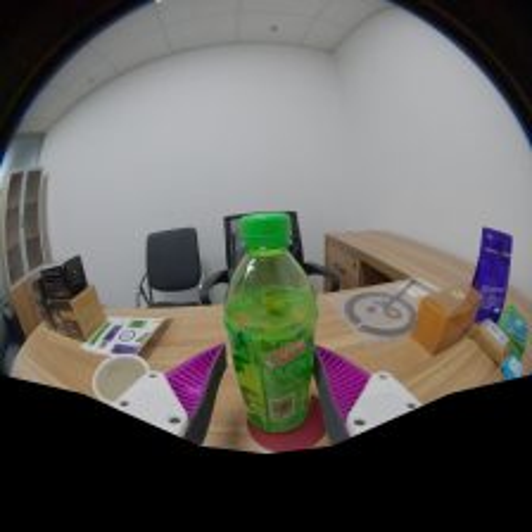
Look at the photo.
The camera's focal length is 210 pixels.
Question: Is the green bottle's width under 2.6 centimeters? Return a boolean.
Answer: false

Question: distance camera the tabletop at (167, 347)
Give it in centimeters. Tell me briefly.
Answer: Close to 29.8 centimeters.

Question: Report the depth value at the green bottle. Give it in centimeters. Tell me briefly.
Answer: Somewhere near 10.0 centimeters.

